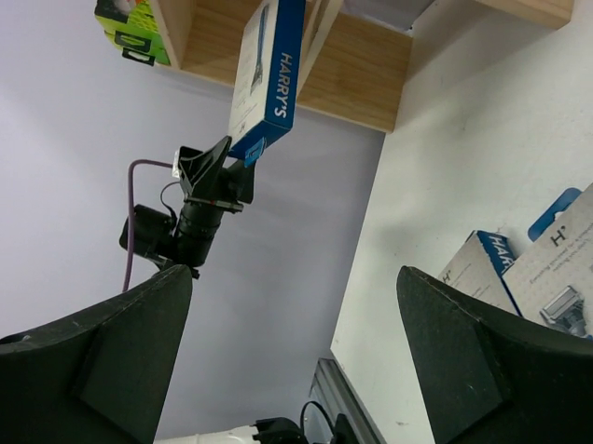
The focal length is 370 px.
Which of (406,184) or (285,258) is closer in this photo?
(406,184)

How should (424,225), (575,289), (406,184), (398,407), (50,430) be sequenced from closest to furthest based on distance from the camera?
(50,430)
(575,289)
(398,407)
(424,225)
(406,184)

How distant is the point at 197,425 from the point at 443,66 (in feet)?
2.713

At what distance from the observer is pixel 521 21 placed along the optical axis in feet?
1.328

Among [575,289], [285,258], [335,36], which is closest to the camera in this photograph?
[575,289]

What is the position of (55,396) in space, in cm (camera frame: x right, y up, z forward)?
(-4.4, -3.2, 6.7)

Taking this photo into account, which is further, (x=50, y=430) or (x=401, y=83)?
(x=401, y=83)

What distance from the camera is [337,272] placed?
2.633ft

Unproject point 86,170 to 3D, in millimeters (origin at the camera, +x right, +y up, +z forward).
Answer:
(-406, 99, 702)

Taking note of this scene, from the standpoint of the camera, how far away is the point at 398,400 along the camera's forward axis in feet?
1.508

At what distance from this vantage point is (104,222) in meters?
0.714

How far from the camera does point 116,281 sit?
728mm

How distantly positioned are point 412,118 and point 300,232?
315 millimetres

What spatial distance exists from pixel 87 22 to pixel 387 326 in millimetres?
764

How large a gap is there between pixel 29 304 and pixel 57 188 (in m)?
0.235

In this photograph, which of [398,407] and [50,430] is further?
[398,407]

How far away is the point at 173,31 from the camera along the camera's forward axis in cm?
54.8

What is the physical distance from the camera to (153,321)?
11.1 cm

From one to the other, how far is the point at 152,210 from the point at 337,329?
434mm

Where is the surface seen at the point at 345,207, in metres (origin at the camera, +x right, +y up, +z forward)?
(0.105, 0.032, 0.795)

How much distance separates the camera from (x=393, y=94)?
0.718 metres

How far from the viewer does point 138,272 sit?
0.737 meters

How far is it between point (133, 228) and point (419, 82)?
53.0cm
